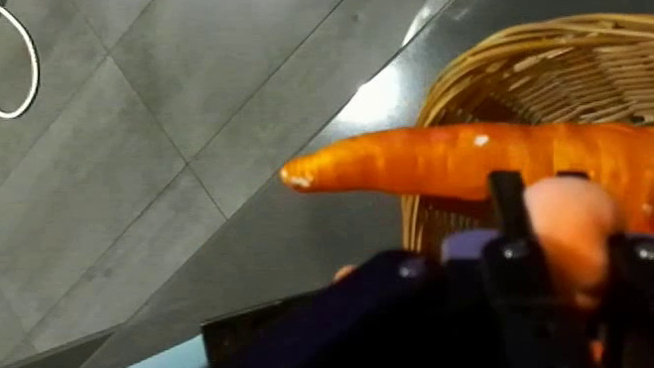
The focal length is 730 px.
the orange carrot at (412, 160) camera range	0.211 m
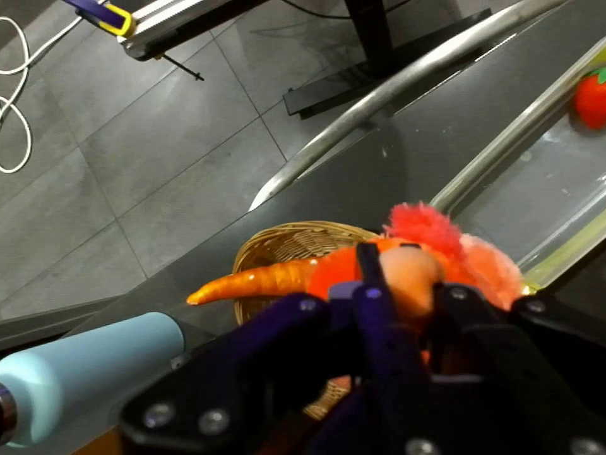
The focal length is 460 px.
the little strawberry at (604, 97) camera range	0.377 m
